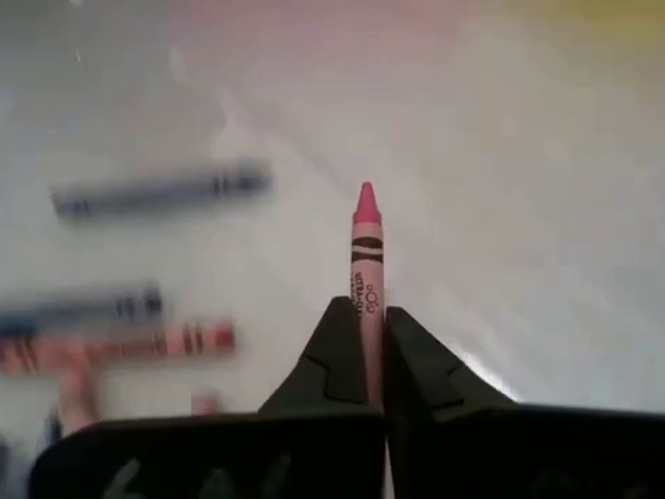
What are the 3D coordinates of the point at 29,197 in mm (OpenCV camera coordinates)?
(-158, -27, 229)

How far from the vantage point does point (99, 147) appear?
0.787 ft

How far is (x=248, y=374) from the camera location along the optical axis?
0.15 m

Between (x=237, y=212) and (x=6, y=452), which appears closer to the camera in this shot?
(x=6, y=452)

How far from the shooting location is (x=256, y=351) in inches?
6.03

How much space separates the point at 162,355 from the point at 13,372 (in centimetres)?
6.2

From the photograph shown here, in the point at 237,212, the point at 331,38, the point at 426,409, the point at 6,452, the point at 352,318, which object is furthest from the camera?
the point at 331,38

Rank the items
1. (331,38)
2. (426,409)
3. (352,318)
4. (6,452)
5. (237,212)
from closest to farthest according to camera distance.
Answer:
(426,409) < (352,318) < (6,452) < (237,212) < (331,38)

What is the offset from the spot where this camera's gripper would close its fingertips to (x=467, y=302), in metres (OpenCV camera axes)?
(0.035, -0.002, 0.037)

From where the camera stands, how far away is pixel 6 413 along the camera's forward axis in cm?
15.5

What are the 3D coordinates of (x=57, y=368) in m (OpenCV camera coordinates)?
(-0.100, 0.043, 0.160)

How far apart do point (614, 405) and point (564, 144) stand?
0.321ft

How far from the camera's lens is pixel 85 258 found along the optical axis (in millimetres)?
195

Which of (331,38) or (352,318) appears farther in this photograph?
(331,38)

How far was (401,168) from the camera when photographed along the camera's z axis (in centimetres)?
18.4

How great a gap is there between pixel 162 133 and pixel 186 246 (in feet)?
0.26

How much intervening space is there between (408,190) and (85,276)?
140 mm

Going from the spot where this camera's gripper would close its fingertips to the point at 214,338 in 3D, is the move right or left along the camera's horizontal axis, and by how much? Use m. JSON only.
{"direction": "left", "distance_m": 0.051}

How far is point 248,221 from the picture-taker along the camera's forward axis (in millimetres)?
187

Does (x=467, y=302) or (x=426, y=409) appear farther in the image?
(x=467, y=302)

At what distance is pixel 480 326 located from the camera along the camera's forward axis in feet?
0.46

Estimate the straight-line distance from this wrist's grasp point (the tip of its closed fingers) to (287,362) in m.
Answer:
0.05

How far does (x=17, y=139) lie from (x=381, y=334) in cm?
27.5

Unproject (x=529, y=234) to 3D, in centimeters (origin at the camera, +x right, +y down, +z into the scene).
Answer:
(6.8, -0.5, 15.5)

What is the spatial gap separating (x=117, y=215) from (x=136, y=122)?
6.7 centimetres

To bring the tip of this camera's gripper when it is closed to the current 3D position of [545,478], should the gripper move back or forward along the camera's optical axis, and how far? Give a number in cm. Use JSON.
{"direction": "back", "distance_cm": 7.2}

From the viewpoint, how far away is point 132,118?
248 millimetres
